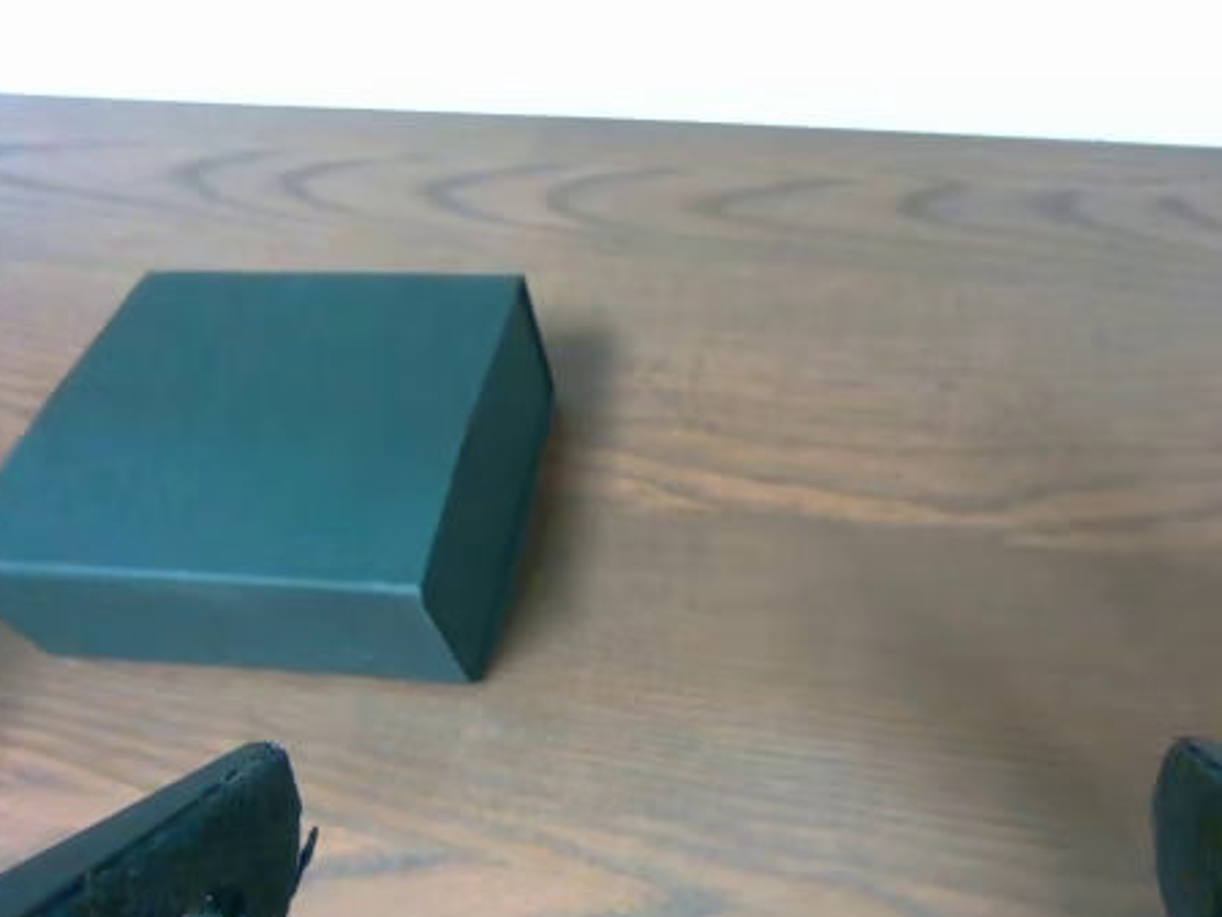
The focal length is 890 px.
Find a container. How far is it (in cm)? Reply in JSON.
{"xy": [259, 466], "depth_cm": 36.3}
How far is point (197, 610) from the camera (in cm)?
34.9
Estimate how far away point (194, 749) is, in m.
0.382
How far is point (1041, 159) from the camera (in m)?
0.605
